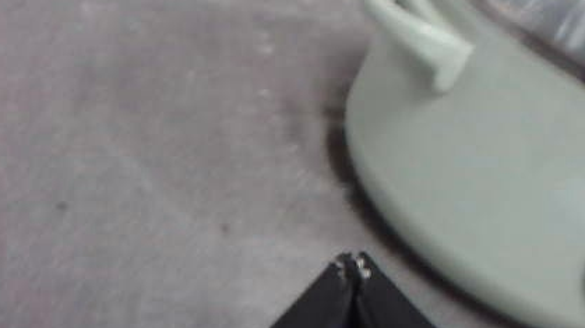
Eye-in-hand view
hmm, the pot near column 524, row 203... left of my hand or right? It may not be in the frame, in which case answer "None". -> Right.
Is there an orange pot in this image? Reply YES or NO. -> NO.
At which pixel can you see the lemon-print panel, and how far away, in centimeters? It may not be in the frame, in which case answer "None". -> None
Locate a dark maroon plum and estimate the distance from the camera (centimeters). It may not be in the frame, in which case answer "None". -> None
